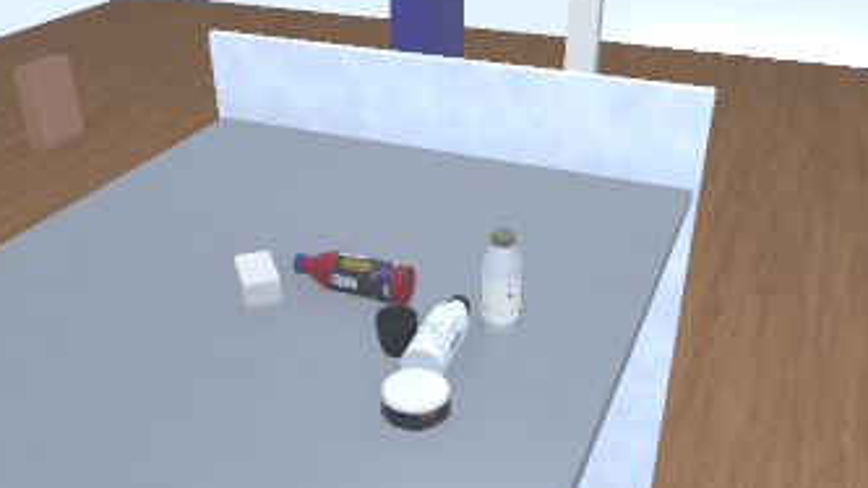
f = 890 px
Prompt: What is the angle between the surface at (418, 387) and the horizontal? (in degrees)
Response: 0

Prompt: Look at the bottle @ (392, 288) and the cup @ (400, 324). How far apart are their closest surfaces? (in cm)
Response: 6

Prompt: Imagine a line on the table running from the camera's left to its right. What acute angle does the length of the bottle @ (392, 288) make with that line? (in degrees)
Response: 23

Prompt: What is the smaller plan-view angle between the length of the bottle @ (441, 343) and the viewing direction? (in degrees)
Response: 19

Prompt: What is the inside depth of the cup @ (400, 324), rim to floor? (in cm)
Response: 5

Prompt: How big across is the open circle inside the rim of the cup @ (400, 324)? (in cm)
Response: 5

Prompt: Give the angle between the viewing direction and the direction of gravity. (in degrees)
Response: 62

